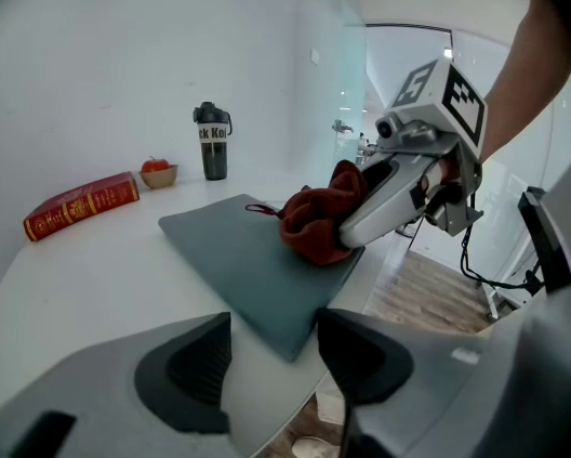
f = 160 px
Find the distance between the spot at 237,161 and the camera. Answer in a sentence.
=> Measured from the camera, the spot at 237,161 is 65.3 centimetres away.
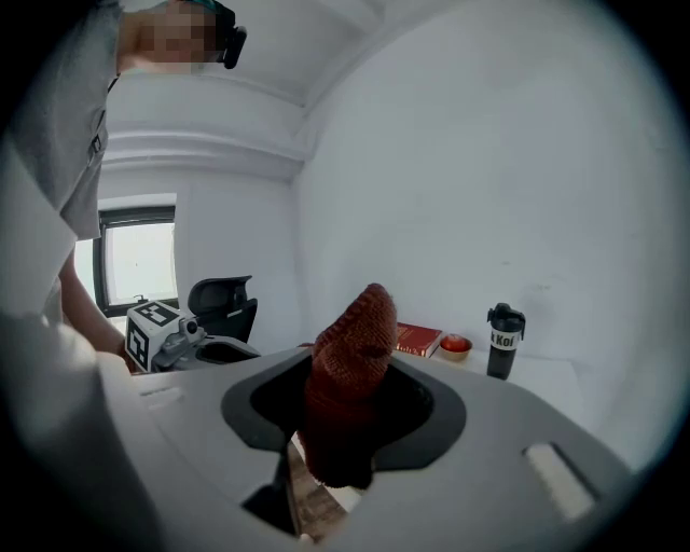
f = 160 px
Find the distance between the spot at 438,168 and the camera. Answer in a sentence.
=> Measured from the camera, the spot at 438,168 is 53.2 centimetres away.
